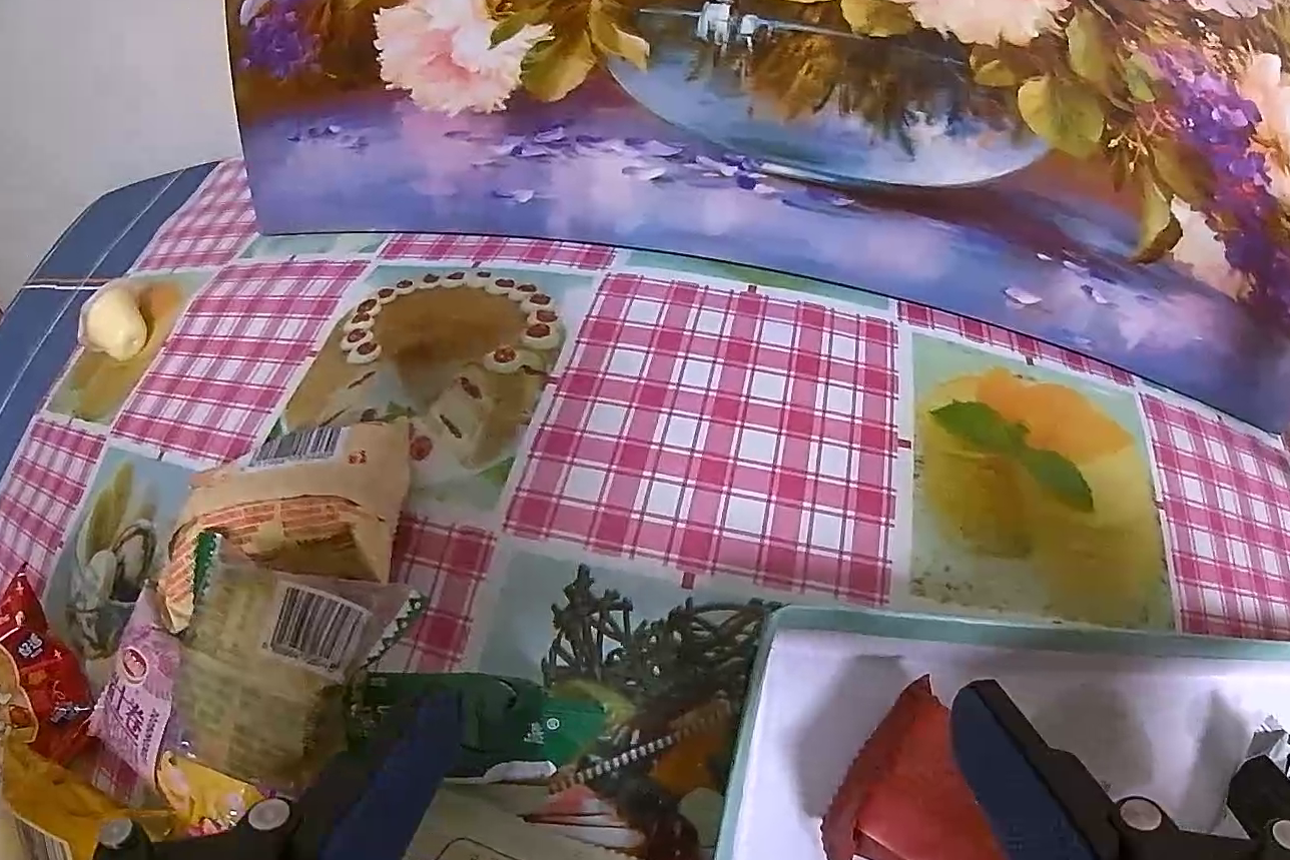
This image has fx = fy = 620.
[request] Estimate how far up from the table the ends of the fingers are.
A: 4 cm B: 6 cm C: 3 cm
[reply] A
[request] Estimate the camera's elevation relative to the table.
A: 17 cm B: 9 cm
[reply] A
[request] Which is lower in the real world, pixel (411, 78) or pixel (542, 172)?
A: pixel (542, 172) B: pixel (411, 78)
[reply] A
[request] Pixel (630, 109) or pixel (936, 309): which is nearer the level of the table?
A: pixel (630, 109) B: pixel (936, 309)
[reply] B
